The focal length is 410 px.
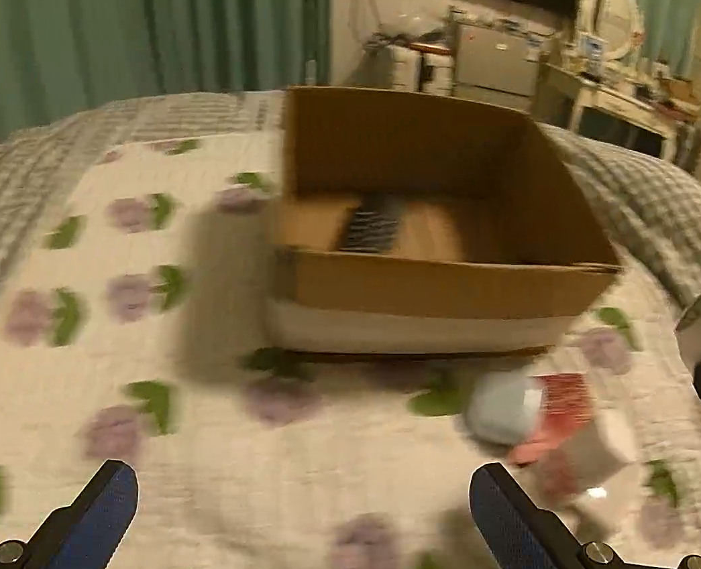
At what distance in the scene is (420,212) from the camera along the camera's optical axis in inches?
15.19

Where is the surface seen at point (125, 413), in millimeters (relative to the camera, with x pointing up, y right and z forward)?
(-72, -129, 204)

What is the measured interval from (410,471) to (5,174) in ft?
1.735

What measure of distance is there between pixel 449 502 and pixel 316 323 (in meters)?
0.128

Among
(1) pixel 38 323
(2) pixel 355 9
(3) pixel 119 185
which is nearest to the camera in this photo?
(1) pixel 38 323

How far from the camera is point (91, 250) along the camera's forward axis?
28.4cm

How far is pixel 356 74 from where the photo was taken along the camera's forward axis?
2020 millimetres

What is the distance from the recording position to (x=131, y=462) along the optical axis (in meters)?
0.182

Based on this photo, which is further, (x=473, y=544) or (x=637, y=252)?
(x=637, y=252)

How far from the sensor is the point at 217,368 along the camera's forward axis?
0.822 feet

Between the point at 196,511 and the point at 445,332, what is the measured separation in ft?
0.577

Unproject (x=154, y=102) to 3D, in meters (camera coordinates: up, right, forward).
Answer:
(0.287, -0.282, 0.532)

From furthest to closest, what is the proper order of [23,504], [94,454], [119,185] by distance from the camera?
[119,185], [94,454], [23,504]

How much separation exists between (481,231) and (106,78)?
1.699 metres

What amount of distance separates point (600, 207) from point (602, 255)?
0.210 meters

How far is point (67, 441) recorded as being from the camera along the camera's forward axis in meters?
0.180

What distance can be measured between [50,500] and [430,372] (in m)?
0.255

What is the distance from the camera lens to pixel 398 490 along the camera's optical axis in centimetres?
20.3

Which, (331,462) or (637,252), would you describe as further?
(637,252)

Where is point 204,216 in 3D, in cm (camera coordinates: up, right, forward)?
(6.4, -12.9, 35.4)

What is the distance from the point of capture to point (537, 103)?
1950 millimetres

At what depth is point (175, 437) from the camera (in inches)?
7.86

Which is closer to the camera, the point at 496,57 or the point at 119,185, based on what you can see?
the point at 119,185
